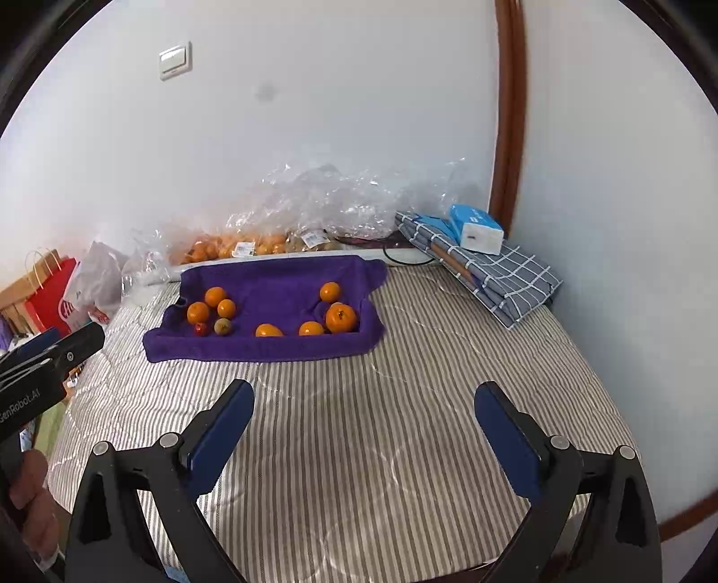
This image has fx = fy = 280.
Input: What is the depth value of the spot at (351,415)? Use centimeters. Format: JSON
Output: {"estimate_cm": 29.7}
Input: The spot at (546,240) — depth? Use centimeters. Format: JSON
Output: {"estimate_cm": 52.1}
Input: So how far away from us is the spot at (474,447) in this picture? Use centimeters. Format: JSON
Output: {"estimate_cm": 25.7}
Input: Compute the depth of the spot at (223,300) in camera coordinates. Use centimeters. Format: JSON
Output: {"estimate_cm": 41.1}
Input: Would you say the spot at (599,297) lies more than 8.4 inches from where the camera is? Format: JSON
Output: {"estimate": true}
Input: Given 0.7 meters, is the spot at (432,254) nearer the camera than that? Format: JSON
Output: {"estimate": true}
